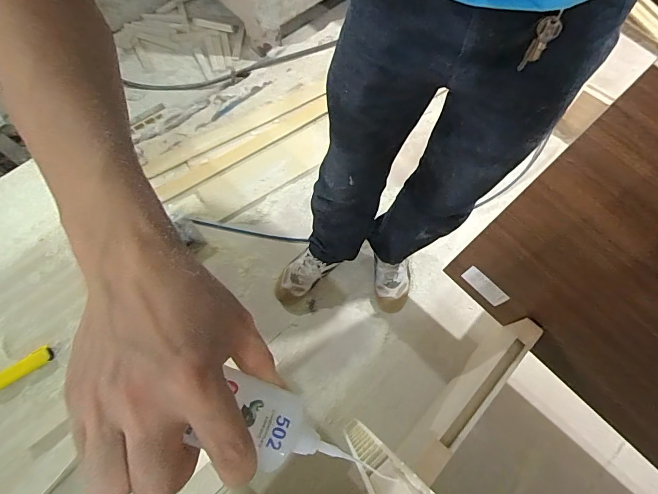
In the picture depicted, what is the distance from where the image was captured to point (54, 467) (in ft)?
2.12

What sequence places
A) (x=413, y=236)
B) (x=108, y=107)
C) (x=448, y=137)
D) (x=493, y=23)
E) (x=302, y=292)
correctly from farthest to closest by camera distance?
(x=302, y=292)
(x=413, y=236)
(x=448, y=137)
(x=493, y=23)
(x=108, y=107)

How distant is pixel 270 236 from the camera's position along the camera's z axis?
3.993 feet

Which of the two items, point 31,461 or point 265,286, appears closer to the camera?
point 31,461

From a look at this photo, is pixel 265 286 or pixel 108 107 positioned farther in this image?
pixel 265 286

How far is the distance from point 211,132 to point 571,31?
3.827 feet

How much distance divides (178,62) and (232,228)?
1013mm

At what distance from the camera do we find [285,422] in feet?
0.76

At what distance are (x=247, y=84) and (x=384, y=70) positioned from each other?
38.01 inches

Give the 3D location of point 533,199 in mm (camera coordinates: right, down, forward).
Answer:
(329, -75, 607)

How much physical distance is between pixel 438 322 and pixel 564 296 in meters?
0.44

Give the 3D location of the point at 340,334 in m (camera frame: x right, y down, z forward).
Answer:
(0.035, 0.253, 1.111)

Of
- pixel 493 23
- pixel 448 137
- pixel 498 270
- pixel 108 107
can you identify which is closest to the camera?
pixel 108 107

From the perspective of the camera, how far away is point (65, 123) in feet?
0.81

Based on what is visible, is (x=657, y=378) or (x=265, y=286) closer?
(x=657, y=378)

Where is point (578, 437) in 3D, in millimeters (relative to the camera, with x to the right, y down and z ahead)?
(647, 494, 975)

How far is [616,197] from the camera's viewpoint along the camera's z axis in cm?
50.4

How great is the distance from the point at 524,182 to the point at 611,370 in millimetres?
623

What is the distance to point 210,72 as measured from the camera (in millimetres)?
1575

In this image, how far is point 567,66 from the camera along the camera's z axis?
0.47 m

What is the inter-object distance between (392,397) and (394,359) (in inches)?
3.90

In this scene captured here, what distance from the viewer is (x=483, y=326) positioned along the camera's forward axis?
42.02 inches

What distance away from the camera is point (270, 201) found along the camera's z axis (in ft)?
4.12
